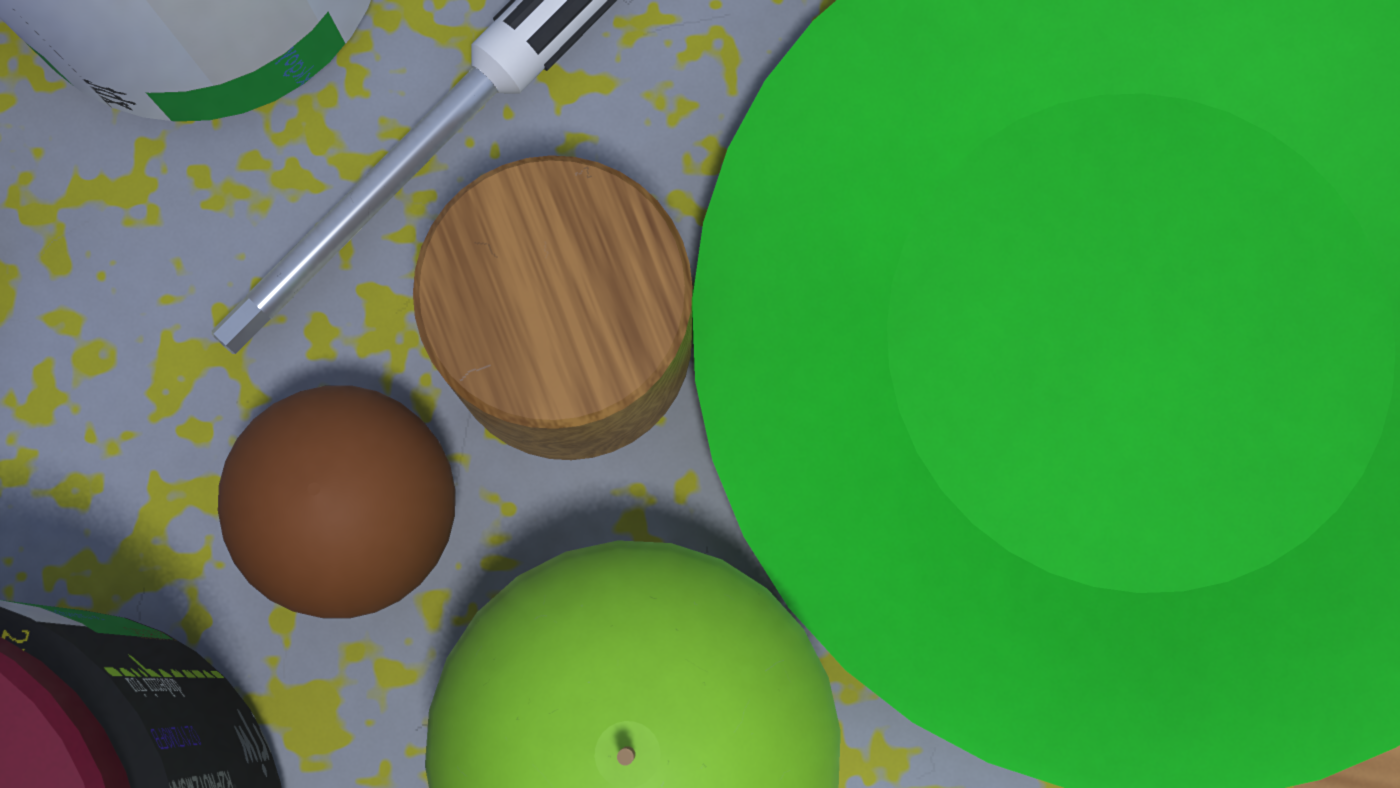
Quick one: depth of the cylinder at (557,305)? No need to be exact. Answer in a sentence.
That's 31 centimeters.
What's the camera's distance to the plate at (1077,375)? No need to be exact. Tell me briefly.
Close to 35 centimeters.
depth of the ball at (336,502)
No need to be exact. Tell me briefly.
Estimated at 31 centimeters.
Is the spot at (758,571) more distant from the camera than 20 centimeters? Yes or no?
Yes.
